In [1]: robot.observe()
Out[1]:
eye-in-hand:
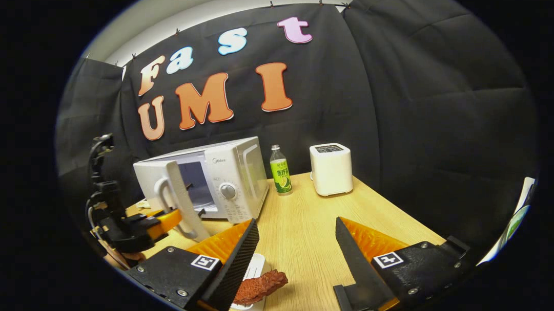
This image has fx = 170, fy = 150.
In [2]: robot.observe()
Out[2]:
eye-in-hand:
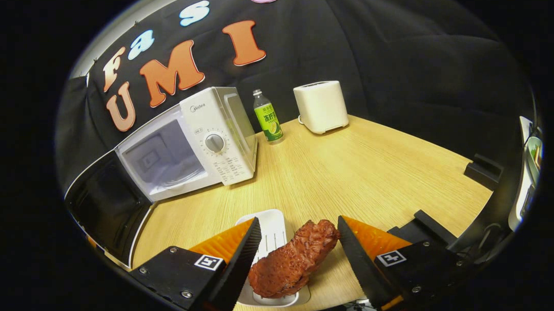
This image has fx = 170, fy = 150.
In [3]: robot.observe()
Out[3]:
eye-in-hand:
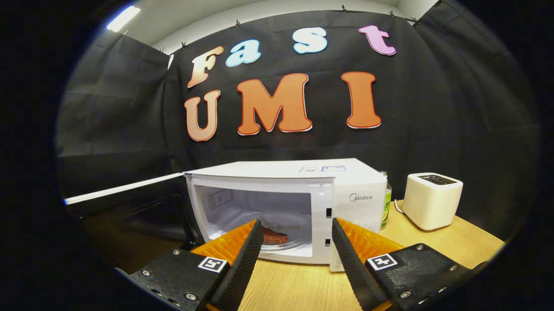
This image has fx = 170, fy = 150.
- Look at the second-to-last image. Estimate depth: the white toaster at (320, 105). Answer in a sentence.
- It's 418 millimetres away.
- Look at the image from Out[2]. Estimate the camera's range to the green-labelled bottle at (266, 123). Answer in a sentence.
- The camera is 528 millimetres from the green-labelled bottle at (266, 123).
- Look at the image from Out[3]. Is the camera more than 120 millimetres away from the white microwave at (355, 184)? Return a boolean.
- True
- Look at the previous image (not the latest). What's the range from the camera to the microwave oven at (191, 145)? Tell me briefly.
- 349 millimetres, roughly.
